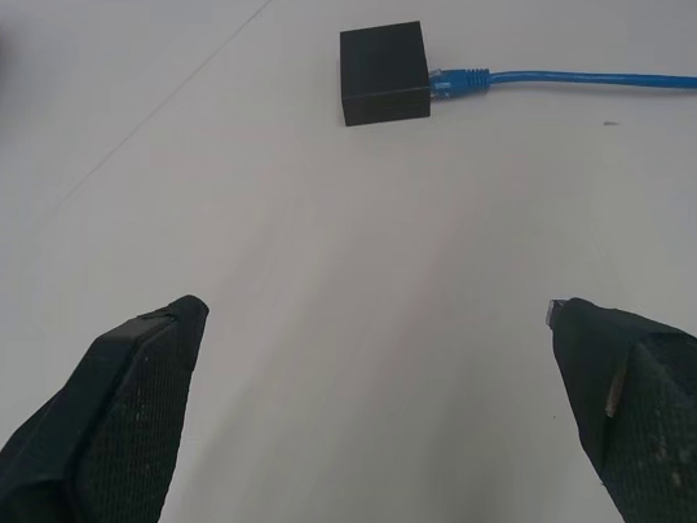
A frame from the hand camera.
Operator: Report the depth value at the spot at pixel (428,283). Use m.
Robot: 0.21 m.
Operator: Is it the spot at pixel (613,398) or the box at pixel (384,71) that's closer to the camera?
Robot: The spot at pixel (613,398).
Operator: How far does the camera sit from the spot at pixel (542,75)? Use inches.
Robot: 10 in.
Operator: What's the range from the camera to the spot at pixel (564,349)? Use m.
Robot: 0.09 m.
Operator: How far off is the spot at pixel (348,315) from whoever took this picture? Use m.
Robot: 0.20 m.
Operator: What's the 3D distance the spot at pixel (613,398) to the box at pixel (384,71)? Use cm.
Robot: 21 cm.
